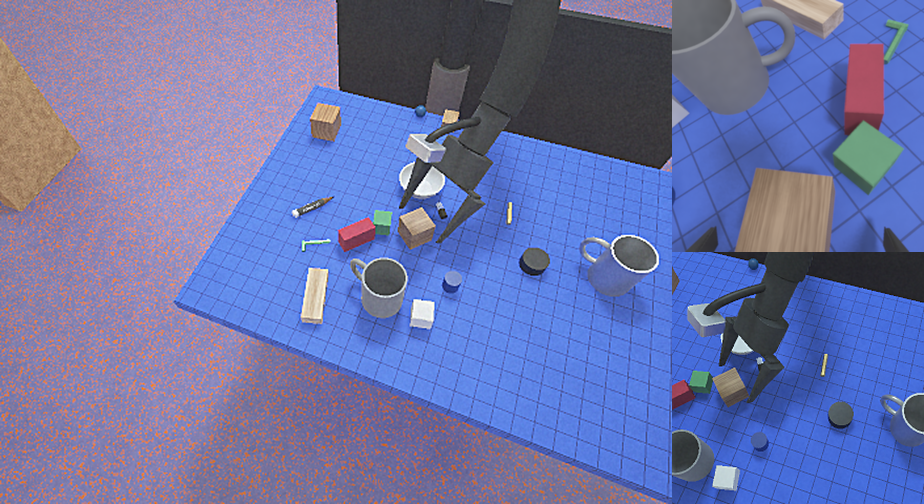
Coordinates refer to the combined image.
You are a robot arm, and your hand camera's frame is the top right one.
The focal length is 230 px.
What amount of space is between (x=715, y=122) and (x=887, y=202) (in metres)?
0.17

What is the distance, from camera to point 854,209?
0.546 feet

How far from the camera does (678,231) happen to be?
0.18 metres

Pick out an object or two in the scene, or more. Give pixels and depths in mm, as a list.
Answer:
- mug (720, 58): 167 mm
- block (788, 213): 128 mm
- cube (866, 156): 148 mm
- hex key (896, 39): 222 mm

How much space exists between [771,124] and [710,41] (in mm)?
86

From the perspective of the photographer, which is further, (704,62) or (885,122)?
(885,122)

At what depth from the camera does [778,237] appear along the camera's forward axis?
4.86 inches

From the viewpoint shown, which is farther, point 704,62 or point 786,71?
point 786,71

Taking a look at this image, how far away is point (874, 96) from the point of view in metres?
0.16

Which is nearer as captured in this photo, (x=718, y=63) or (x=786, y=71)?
(x=718, y=63)

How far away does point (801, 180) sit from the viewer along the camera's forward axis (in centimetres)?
13.5

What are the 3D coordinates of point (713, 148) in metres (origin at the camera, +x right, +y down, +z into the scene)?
(-0.076, 0.021, 0.211)

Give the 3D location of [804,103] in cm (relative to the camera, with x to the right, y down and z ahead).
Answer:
(0.6, -2.2, 21.6)

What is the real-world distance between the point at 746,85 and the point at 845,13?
0.487ft

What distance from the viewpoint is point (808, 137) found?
0.20 m

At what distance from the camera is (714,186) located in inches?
7.67

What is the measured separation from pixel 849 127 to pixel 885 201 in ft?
0.20

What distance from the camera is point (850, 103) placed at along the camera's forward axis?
0.16m
